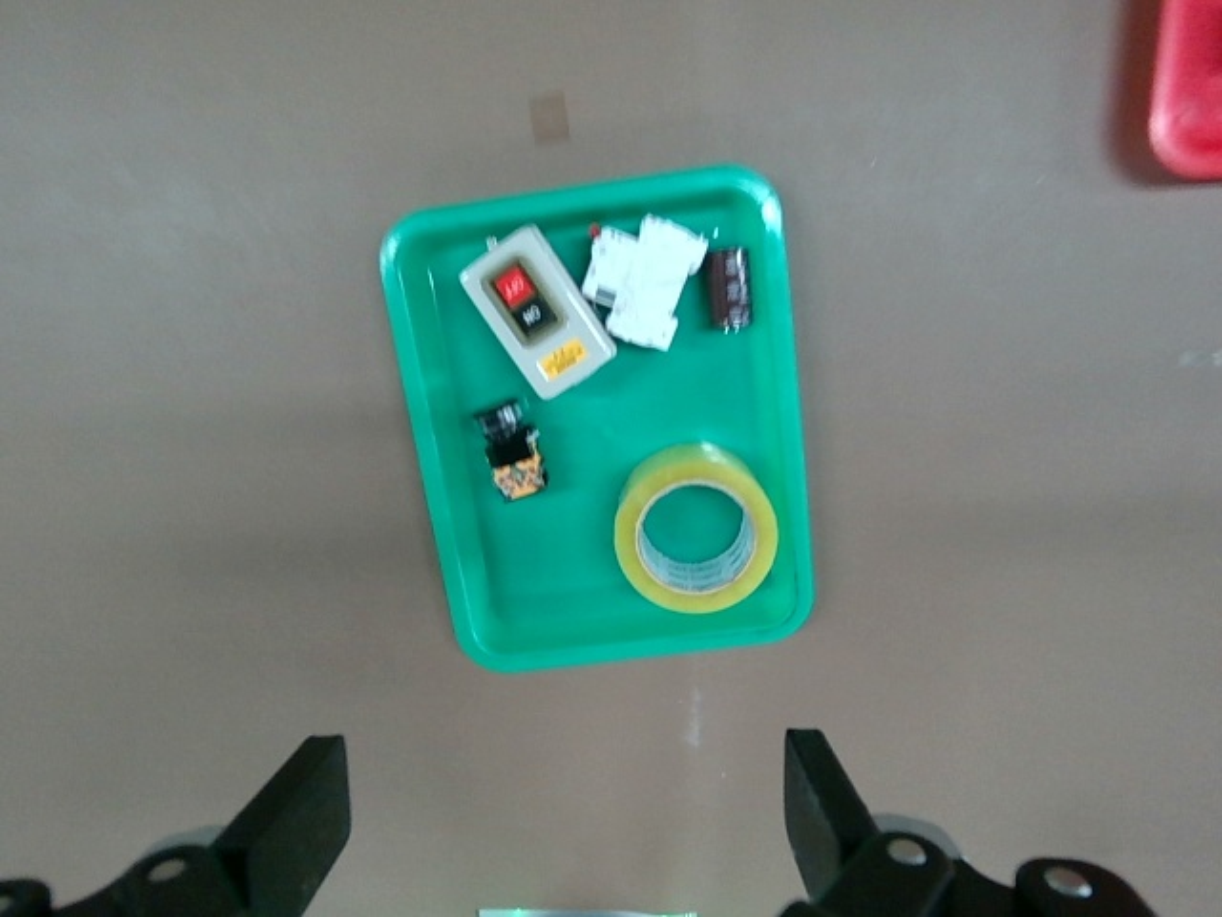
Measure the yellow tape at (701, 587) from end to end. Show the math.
True size: about 11.6 cm
Opposite edges: (696, 444), (696, 612)
Size in the image = 612 - 444 = 168 px
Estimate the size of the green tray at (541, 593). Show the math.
True size: about 33.0 cm
Opposite edges: (574, 188), (640, 655)
Size in the image = sqrt((640 - 574)^2 + (655 - 188)^2) = 472 px
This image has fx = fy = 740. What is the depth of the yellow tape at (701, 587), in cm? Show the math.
Distance = focal length * true size / size in the image = 740 * 11.6 / 168 = 51.1 cm
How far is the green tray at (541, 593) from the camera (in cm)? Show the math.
Distance = focal length * true size / size in the image = 740 * 33.0 / 472 = 51.7 cm
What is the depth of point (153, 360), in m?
0.532
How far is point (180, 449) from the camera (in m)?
0.548
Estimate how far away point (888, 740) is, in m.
0.590
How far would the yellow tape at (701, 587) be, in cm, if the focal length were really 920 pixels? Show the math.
Distance = focal length * true size / size in the image = 920 * 11.6 / 168 = 63.5 cm
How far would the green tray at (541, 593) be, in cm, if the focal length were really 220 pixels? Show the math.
Distance = focal length * true size / size in the image = 220 * 33.0 / 472 = 15.4 cm
